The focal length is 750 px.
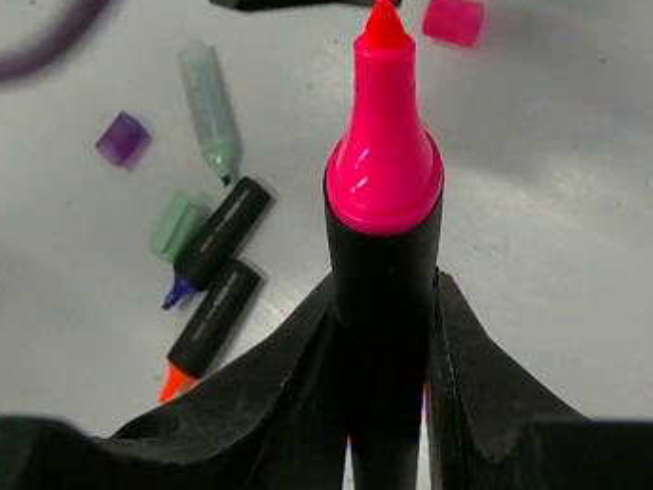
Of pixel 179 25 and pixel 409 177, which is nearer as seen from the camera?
pixel 409 177

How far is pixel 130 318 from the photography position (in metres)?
0.515

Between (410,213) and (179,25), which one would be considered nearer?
(410,213)

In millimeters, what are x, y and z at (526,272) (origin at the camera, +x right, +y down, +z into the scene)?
(107, 15, 391)

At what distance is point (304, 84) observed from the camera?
0.470m

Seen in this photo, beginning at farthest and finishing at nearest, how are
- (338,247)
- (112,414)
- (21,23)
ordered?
(21,23) → (112,414) → (338,247)

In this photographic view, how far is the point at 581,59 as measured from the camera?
1.270ft

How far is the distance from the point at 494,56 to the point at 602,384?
0.189m

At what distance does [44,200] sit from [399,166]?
0.512 metres

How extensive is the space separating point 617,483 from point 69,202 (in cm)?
55.8

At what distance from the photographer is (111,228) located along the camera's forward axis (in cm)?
53.2

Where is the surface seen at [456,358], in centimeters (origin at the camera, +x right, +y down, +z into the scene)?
(1.7, 1.5, 9.8)

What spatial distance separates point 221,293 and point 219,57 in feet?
0.523

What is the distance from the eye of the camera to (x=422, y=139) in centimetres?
10.2

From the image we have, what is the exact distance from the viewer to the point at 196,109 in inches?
19.41

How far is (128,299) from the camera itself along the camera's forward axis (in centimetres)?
51.8

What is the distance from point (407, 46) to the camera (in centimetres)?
9.4

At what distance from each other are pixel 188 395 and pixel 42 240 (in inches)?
20.13

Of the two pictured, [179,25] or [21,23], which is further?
[21,23]

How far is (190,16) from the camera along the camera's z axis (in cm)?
52.1

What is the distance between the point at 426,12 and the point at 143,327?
272 mm

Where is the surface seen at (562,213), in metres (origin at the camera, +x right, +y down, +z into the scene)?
(0.125, -0.017, 0.384)

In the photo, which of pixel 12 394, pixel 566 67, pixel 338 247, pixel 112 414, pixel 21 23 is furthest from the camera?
pixel 21 23
